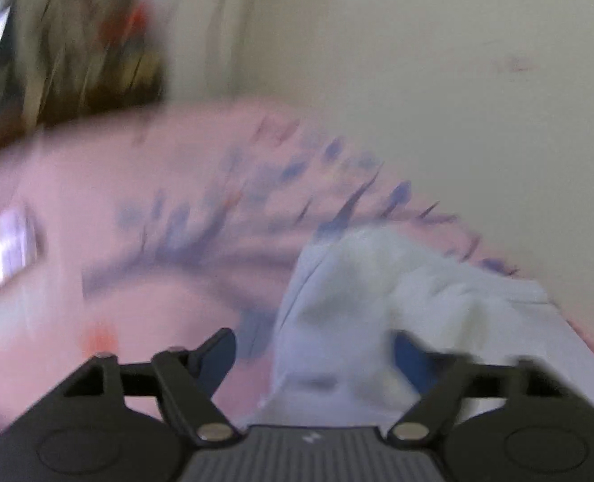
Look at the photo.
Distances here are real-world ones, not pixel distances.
<question>What distance separates pixel (44, 371) from pixel (545, 383)?</question>
<answer>about 30.1 cm</answer>
<question>Give an estimate of the distance between pixel (232, 291) and pixel (178, 14).</question>
<answer>about 61.7 cm</answer>
<question>which one closer to camera, pixel (239, 176) or pixel (545, 383)?</question>
<answer>pixel (545, 383)</answer>
<question>distance camera pixel (229, 453)</question>
<answer>about 5.0 cm</answer>
